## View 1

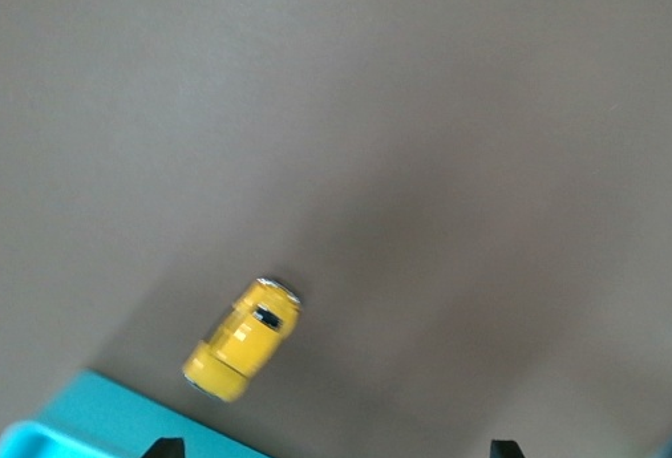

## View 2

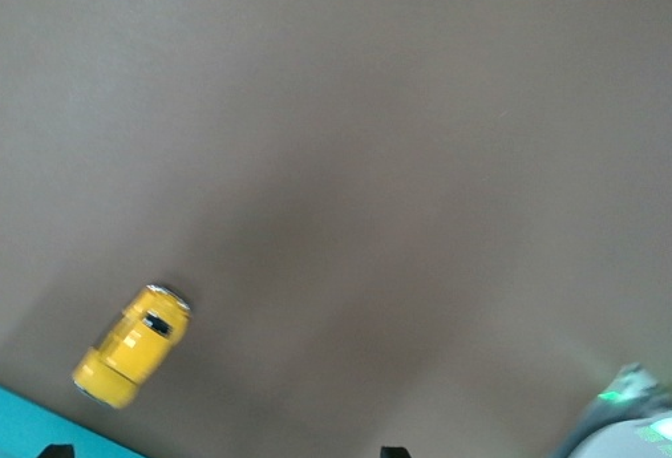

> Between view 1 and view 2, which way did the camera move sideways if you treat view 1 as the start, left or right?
right
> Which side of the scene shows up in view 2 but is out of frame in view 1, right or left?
right
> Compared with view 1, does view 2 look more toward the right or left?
right
